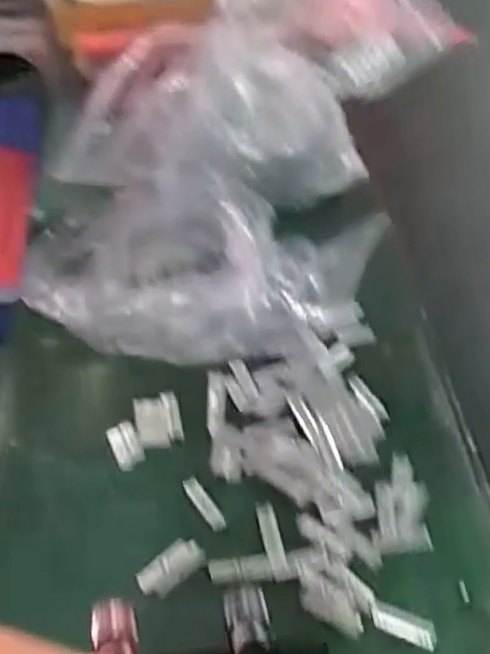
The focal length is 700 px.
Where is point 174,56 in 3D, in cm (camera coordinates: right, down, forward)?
(-5.4, -20.5, 55.4)

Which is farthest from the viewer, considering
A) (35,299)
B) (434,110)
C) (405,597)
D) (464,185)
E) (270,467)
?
(464,185)

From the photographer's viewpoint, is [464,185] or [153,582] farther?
[464,185]

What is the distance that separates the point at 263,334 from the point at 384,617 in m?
0.187

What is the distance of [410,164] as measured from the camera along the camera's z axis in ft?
2.114

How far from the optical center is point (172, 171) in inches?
21.00

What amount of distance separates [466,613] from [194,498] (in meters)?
0.151

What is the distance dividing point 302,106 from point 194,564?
314mm

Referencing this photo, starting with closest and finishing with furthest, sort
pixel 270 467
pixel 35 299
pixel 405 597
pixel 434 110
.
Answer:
1. pixel 405 597
2. pixel 270 467
3. pixel 35 299
4. pixel 434 110

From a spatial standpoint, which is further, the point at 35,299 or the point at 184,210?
the point at 184,210

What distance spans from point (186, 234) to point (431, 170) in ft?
0.934

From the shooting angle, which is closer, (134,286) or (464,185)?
(134,286)

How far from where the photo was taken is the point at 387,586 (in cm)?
34.0

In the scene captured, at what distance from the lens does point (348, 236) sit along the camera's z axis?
1.516ft

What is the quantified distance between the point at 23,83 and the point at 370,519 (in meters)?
0.723

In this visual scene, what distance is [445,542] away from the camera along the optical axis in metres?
0.361

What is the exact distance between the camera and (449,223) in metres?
0.721

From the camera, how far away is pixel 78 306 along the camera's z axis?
1.490 ft

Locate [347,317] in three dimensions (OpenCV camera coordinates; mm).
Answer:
(72, -6, 490)

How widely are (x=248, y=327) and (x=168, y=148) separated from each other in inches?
7.05

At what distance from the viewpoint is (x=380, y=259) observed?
736 mm

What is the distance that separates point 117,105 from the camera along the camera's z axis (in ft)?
2.005

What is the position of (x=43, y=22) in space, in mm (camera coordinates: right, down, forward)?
(-215, -321, 771)
